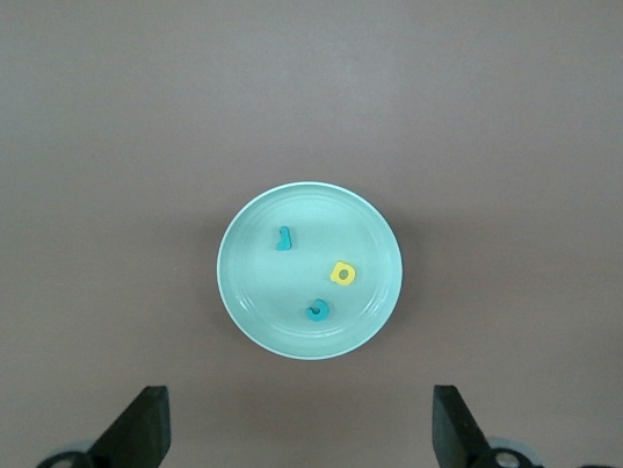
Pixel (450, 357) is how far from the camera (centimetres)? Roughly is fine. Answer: Pixel (450, 357) sits about 52 cm away.
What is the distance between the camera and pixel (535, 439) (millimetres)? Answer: 542 mm or so.
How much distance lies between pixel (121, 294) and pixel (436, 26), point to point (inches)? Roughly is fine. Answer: It's about 18 in.
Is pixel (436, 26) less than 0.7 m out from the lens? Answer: yes
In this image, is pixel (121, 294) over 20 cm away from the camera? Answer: yes
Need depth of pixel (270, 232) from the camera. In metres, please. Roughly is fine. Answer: About 0.50 m.
